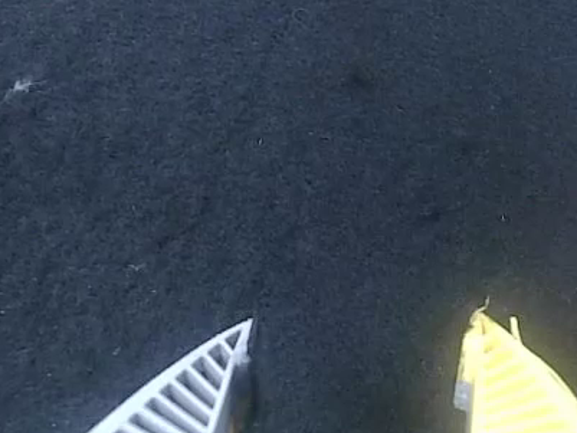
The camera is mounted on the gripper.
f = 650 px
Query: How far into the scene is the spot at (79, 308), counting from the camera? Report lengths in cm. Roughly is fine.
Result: Approx. 19 centimeters
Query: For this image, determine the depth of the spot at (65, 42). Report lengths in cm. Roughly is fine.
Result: Approx. 25 centimeters
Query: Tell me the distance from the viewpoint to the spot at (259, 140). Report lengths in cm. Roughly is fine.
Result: Approx. 23 centimeters
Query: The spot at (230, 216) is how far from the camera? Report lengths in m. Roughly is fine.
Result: Approx. 0.21 meters
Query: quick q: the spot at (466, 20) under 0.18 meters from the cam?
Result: No
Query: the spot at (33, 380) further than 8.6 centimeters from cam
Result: Yes
